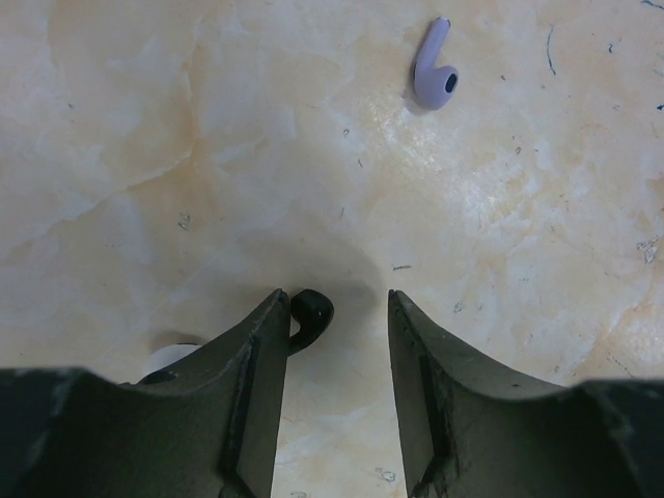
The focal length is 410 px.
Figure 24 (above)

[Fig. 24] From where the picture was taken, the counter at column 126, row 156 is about thirteen centimetres away.
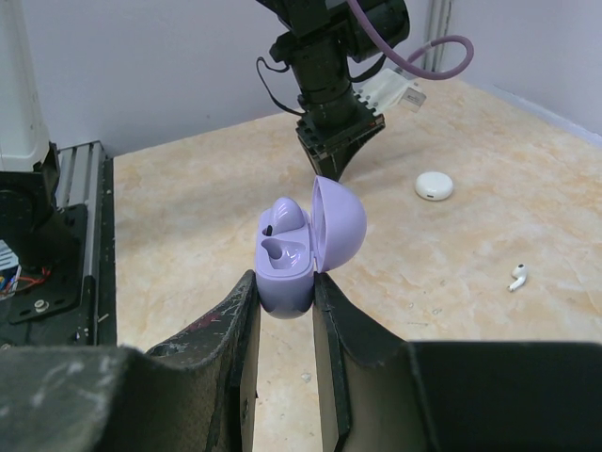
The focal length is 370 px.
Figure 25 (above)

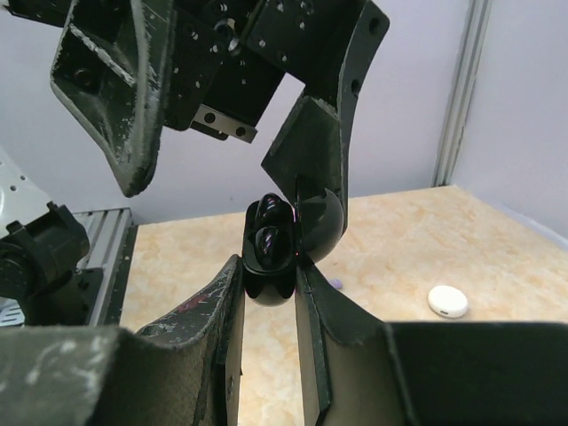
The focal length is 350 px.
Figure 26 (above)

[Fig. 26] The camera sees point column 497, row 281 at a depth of fifty-one centimetres.
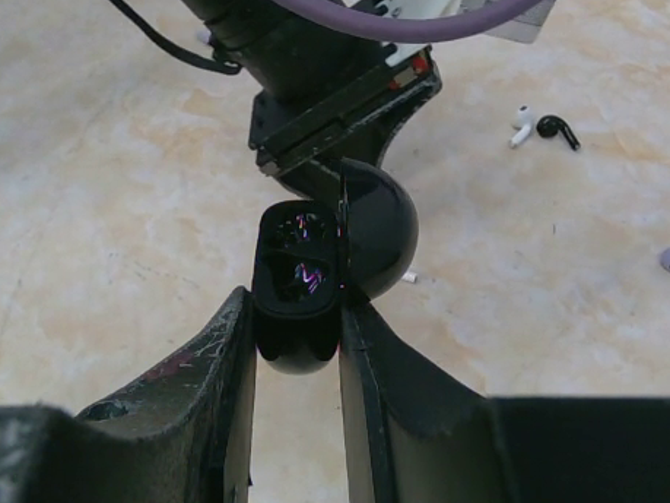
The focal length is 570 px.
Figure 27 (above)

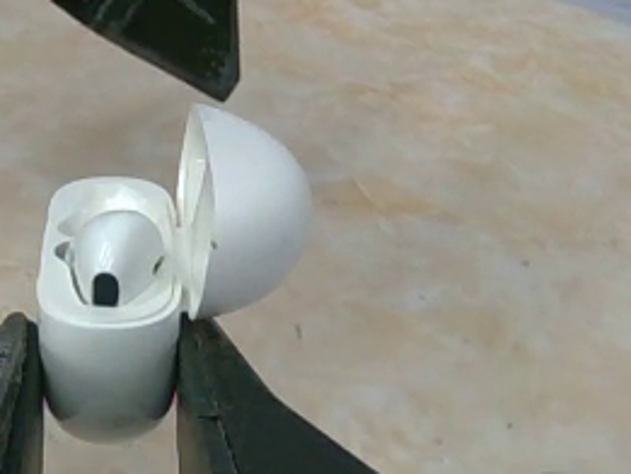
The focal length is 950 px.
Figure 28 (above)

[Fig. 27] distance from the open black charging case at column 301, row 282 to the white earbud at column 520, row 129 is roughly thirty-two centimetres
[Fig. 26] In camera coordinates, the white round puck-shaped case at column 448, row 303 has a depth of forty-five centimetres.
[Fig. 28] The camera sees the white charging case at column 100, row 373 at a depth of twelve centimetres.
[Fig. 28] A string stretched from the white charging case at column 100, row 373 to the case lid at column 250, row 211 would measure three centimetres.
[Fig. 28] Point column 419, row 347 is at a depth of thirty-eight centimetres.
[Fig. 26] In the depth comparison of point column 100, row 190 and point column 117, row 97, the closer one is point column 117, row 97.
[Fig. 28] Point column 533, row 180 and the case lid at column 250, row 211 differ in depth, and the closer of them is the case lid at column 250, row 211.
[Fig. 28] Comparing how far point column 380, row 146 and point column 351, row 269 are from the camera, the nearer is point column 351, row 269.
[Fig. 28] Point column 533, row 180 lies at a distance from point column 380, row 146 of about seven centimetres.
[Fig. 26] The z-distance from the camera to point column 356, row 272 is fifty-three centimetres.
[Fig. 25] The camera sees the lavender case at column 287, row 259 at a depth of thirteen centimetres.
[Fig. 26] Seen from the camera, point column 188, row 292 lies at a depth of forty-nine centimetres.
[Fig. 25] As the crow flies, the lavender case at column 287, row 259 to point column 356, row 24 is thirty-two centimetres.
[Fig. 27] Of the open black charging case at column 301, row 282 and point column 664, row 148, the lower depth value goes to the open black charging case at column 301, row 282.
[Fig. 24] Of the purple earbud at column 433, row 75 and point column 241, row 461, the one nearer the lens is point column 241, row 461.
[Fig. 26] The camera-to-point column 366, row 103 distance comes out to seventy-three centimetres.
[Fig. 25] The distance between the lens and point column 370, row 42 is thirty-eight centimetres.
